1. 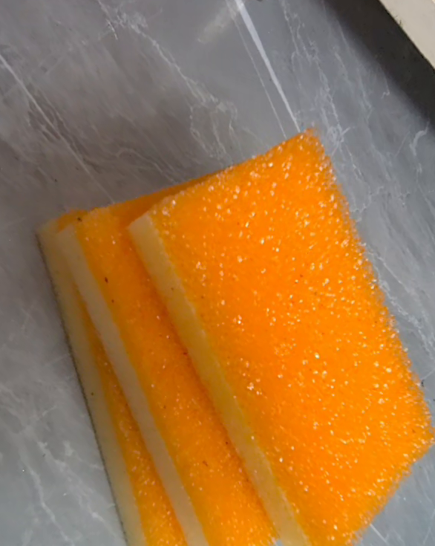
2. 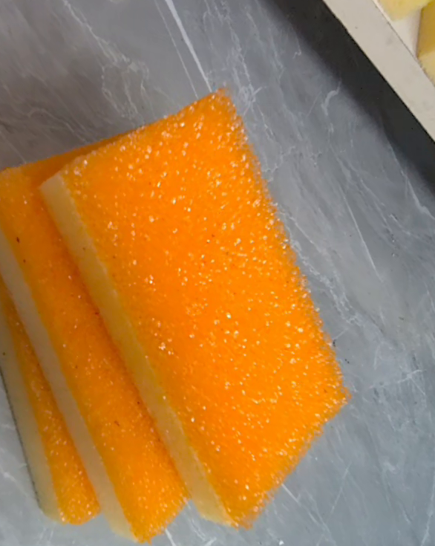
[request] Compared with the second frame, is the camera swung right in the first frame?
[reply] no
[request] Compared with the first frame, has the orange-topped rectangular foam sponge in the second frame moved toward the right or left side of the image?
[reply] left
